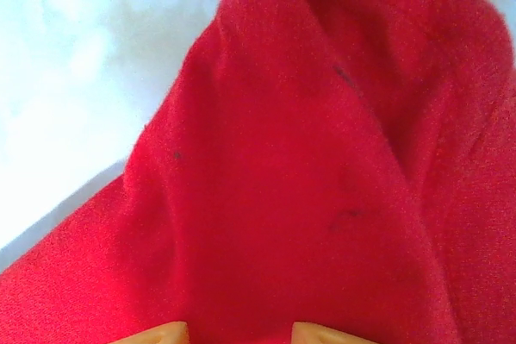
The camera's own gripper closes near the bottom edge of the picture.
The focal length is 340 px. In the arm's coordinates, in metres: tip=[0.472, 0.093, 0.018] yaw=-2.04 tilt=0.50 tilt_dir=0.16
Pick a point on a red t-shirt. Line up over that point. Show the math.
Red t-shirt: at (320, 176)
Spot straight below the gripper: (244, 336)
Offset right in the image ~ 0.020 m
Offset up in the image ~ 0.045 m
Image right, in the arm's axes = (cos(yaw), sin(yaw)) = (cos(-2.04), sin(-2.04)) = (-0.452, -0.892)
Image up, in the arm's axes = (-sin(yaw), cos(yaw)) = (0.892, -0.452)
Move = offset right * image right + offset up * image up = 0.020 * (-0.452, -0.892) + 0.045 * (0.892, -0.452) = (0.031, -0.038) m
Target = tip + move = (0.472, 0.093) + (0.031, -0.038) = (0.503, 0.055) m
Distance to move = sqrt(0.031**2 + (-0.038)**2) = 0.049 m
Already lined up (within 0.02 m)? 0.049 >= 0.02, so no
